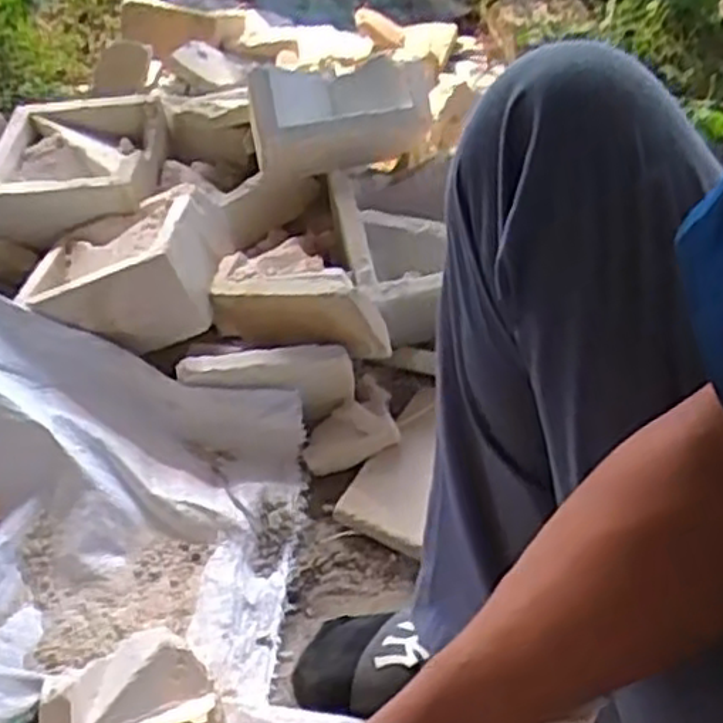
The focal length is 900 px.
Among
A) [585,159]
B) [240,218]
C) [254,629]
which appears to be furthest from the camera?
[240,218]

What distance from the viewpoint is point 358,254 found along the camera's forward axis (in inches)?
39.07

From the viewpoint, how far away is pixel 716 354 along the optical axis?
15.76 inches

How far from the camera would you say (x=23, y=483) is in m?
0.838

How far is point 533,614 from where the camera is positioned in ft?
1.428

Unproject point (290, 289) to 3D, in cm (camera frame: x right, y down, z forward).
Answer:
(-7.3, -7.3, 91.7)

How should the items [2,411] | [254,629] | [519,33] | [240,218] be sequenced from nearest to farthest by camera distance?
[254,629]
[2,411]
[240,218]
[519,33]

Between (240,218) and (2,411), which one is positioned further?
(240,218)

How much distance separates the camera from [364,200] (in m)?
1.073

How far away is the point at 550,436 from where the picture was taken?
1.741ft

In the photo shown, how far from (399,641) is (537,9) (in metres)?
1.460

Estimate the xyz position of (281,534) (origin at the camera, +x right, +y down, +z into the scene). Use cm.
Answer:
(-7.5, 16.4, 84.2)

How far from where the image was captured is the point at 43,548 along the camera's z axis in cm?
80.2

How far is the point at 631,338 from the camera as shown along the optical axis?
1.666 ft

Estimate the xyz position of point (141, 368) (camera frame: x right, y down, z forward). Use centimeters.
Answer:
(-23.2, 0.7, 93.6)

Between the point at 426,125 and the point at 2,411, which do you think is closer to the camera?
the point at 2,411

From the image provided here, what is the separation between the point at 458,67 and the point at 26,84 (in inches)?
30.82

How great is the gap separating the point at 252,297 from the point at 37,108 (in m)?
0.494

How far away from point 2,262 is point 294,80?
0.419m

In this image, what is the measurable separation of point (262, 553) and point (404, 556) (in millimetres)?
132

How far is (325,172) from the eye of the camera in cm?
114.3

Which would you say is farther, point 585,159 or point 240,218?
point 240,218

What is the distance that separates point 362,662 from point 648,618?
1.090ft
